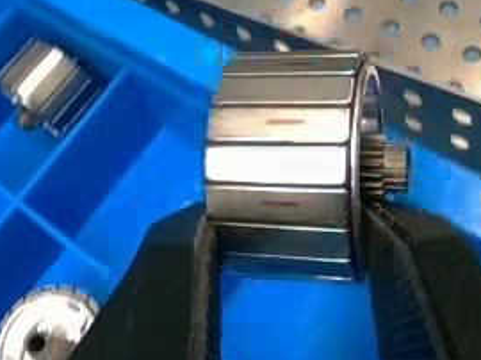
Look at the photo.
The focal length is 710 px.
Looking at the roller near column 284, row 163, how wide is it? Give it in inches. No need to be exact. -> Around 1in.
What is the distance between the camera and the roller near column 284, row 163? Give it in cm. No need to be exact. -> Around 9cm.
